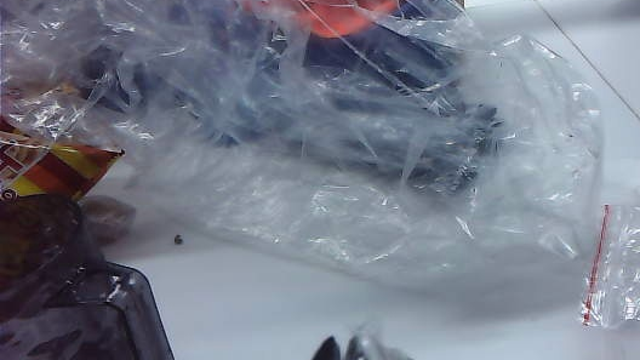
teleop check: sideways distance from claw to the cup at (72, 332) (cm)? 12.5cm to the left.
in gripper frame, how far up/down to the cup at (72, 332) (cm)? 11.0cm down.
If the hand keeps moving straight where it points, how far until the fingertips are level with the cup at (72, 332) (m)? 0.084m.
